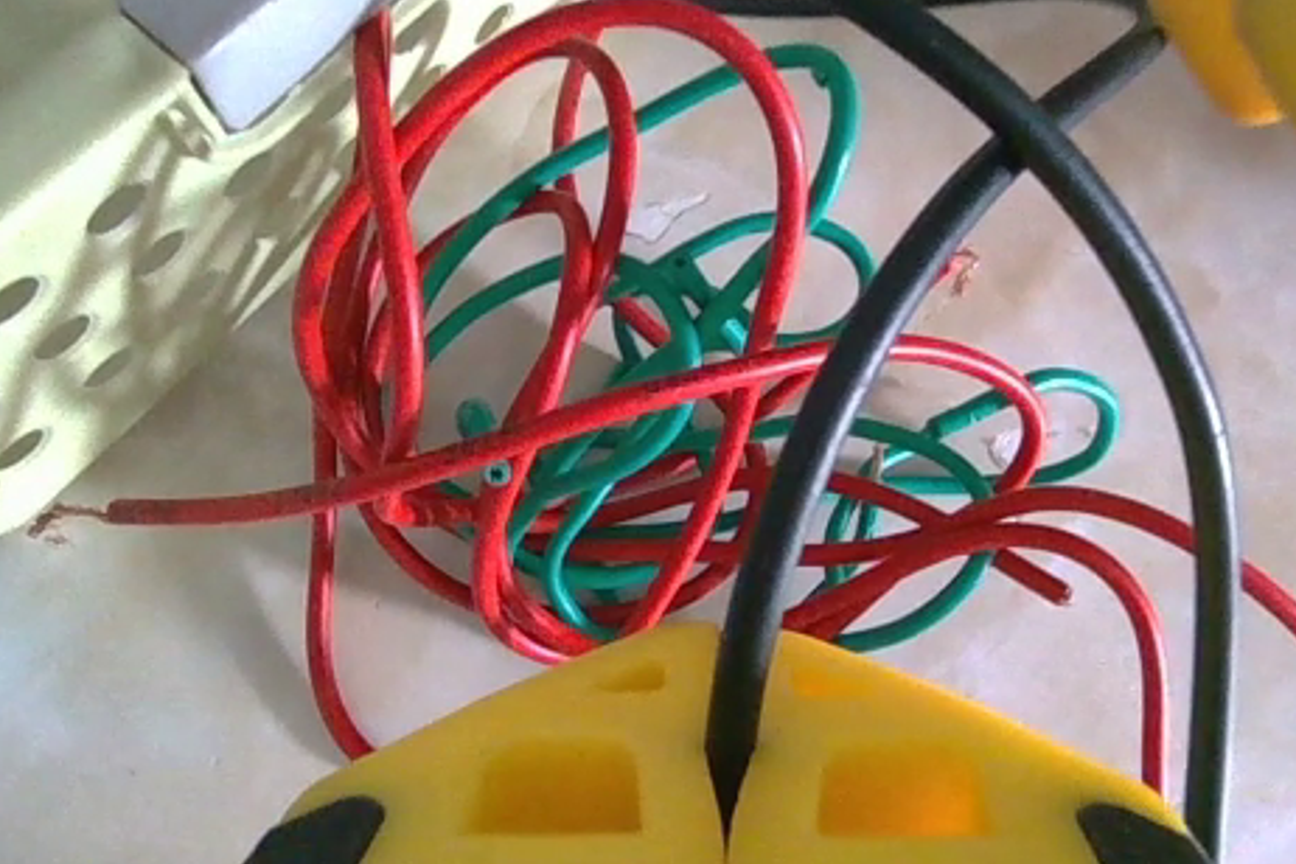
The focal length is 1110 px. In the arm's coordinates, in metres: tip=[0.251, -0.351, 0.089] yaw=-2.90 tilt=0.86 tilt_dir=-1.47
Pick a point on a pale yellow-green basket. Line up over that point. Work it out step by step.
Pale yellow-green basket: at (9, 332)
Where the gripper would land: (728, 687)
Gap right in the picture ≈ -0.077 m
Gap up in the picture ≈ 0.036 m
Picture right, in the arm's axes = (cos(yaw), sin(yaw)) = (cos(-2.90), sin(-2.90)) = (-0.971, -0.239)
Picture up, in the arm's axes = (-sin(yaw), cos(yaw)) = (0.239, -0.971)
Move = gap right × picture right + gap up × picture up = -0.077 × (-0.971, -0.239) + 0.036 × (0.239, -0.971) = (0.083, -0.017) m
New position = tip + move = (0.251, -0.351) + (0.083, -0.017) = (0.334, -0.368) m
Length of the move = √(0.083² + (-0.017)²) = 0.085 m
Lined up before the move (within 0.02 m)? 0.085 ≥ 0.02, so no
